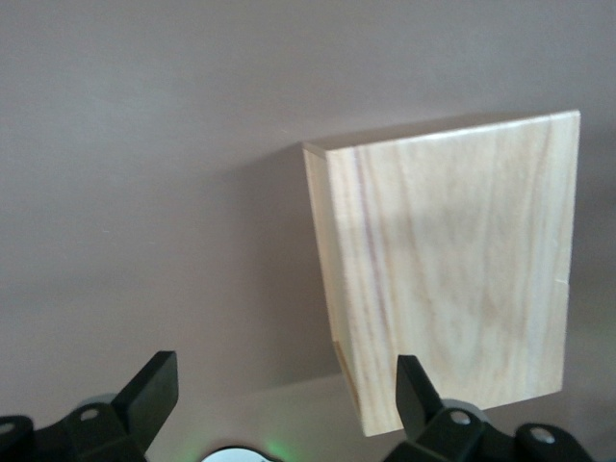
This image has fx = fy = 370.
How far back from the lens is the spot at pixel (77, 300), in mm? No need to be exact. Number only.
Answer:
568
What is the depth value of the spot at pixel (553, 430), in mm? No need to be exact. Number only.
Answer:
96
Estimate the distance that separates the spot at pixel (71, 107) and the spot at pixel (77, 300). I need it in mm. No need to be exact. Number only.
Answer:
284
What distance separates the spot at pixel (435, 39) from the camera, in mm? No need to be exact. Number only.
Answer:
531
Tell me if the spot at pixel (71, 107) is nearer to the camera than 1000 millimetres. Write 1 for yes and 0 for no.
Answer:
1
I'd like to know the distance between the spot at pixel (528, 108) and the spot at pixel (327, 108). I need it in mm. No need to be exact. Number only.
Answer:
320
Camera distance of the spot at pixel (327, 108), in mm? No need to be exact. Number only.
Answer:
537
